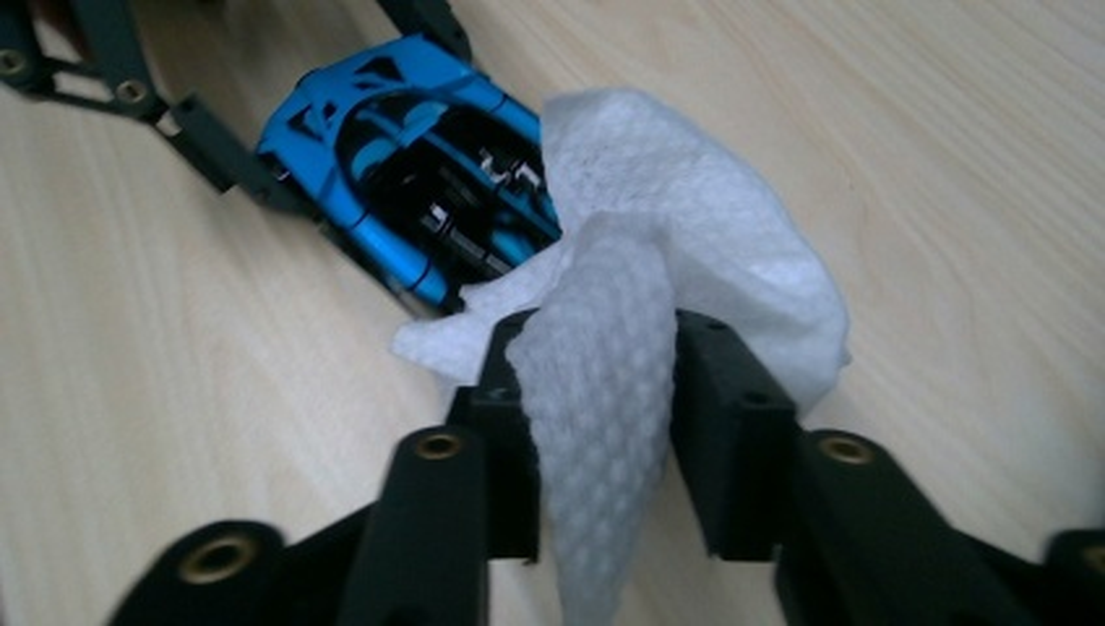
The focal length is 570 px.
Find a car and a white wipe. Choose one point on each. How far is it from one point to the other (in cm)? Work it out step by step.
Car: pixel (405, 144), depth ≈ 15.1 cm
White wipe: pixel (681, 241), depth ≈ 9.6 cm
Difference in the image plane ≈ 6.9 cm
Depth difference = 15.1 − 9.6 = 5.5 cm
Straight-line distance = √(difference in the image plane² + depth difference²) = √(6.9² + 5.5²) = 8.8 cm
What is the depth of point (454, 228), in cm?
14.4
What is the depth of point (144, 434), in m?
0.15
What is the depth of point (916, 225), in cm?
16.8
